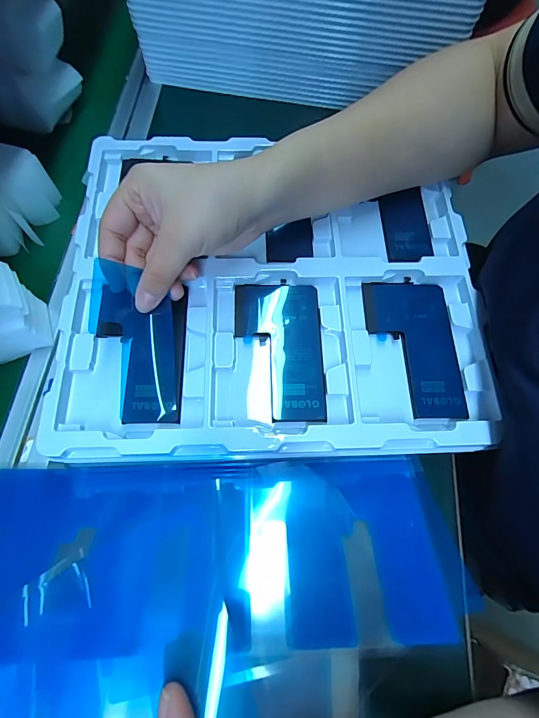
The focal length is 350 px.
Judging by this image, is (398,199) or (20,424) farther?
(398,199)

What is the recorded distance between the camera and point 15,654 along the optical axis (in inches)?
7.26

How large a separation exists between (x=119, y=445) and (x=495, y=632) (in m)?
0.71

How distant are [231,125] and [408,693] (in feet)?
1.78

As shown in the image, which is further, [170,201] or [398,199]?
[398,199]

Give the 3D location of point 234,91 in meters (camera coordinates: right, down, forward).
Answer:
(-0.039, -0.299, 0.393)

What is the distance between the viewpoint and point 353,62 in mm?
350

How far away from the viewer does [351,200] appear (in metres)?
0.28

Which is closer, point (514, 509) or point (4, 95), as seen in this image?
point (514, 509)

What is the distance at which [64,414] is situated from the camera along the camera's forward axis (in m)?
0.24

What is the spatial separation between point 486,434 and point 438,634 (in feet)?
0.41

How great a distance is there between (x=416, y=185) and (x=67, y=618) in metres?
0.39

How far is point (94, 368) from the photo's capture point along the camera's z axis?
25.8 cm

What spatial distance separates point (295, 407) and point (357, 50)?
1.154 feet

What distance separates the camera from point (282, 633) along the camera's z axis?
19.7cm

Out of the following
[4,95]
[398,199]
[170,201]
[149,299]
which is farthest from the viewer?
[4,95]

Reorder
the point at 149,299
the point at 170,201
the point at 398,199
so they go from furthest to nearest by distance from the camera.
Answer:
the point at 398,199
the point at 149,299
the point at 170,201

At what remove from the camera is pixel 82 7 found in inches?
31.30

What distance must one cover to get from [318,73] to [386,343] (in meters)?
0.30

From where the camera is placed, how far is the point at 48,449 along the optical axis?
0.749 ft

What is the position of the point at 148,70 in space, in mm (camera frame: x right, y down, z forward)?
(-135, -322, 392)

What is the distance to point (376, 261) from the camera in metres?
0.28

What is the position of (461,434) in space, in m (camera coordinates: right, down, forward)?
(0.130, 0.051, 0.239)
